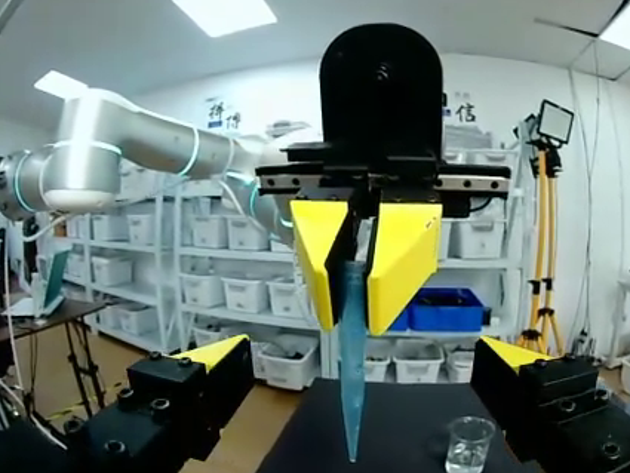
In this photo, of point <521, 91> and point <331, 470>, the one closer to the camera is point <331, 470>.
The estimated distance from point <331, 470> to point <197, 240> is 6.8 feet.
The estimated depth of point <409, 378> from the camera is 5.6 feet.
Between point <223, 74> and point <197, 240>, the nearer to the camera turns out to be point <197, 240>.
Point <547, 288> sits 5.1 feet from the camera.
